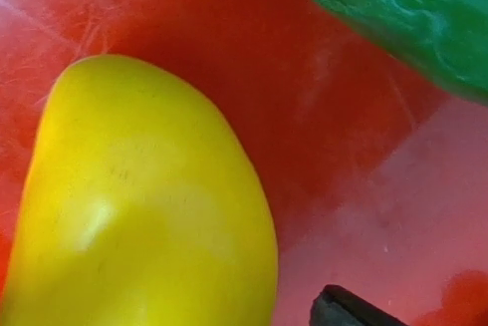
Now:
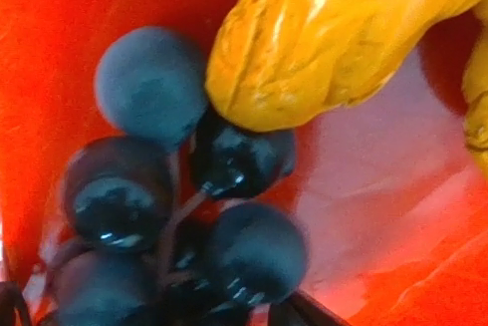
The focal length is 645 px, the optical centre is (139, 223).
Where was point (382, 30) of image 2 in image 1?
out of view
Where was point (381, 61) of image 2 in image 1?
out of view
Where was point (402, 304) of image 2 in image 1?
out of view
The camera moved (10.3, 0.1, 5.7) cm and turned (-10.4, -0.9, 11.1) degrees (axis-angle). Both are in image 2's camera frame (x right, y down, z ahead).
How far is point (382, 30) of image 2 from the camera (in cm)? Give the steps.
In image 1: out of view, so can't triangulate
Depth by eye ≈ 8.0 cm
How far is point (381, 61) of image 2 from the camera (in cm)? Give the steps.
In image 1: out of view, so can't triangulate
Depth by eye ≈ 8.3 cm
